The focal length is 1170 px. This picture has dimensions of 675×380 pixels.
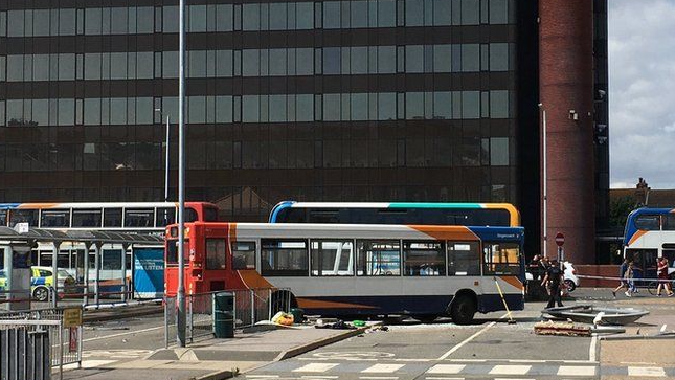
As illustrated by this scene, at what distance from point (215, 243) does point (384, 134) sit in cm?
4304

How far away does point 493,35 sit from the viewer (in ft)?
237

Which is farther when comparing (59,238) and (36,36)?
(36,36)

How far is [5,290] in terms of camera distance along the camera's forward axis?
31454 millimetres

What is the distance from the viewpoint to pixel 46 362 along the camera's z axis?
591 inches

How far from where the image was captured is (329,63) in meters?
73.9

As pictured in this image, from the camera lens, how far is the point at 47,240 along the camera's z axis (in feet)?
113

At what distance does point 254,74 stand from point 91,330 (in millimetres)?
45276

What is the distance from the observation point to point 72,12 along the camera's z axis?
250 ft

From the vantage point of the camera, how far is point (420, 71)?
72974 millimetres

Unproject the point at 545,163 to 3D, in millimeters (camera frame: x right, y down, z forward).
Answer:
(12019, -1508, 66884)

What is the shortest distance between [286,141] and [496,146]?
525 inches

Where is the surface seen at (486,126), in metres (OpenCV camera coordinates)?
(9.27, -3.98, 72.44)

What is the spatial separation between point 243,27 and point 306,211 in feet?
123

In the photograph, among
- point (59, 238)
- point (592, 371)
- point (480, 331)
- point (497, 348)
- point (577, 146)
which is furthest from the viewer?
point (577, 146)

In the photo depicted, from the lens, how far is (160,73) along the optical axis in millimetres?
75468

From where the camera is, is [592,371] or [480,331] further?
[480,331]

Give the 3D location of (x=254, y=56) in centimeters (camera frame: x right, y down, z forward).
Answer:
(-524, -852, 7444)

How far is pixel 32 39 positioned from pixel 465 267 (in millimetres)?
51122

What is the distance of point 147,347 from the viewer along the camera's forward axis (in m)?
24.7

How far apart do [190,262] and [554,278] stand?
13.2 meters

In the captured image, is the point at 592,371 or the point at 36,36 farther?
the point at 36,36

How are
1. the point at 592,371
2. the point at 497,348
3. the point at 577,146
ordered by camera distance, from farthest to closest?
the point at 577,146
the point at 497,348
the point at 592,371
